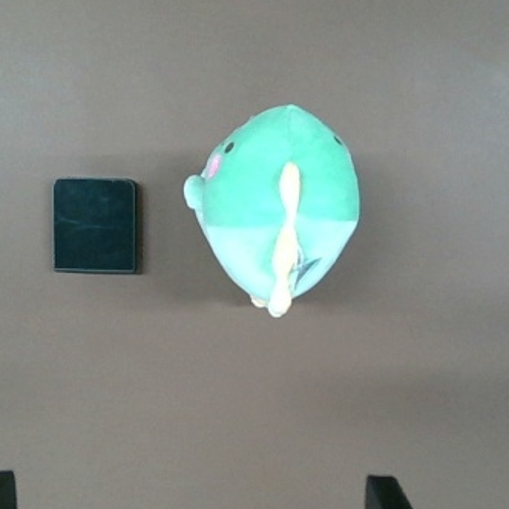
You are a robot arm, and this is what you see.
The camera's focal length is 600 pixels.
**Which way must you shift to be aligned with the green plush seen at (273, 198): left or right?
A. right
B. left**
A.

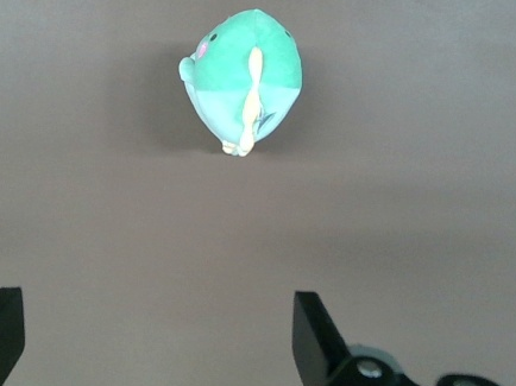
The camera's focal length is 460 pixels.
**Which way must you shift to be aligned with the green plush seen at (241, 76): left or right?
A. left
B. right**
B.

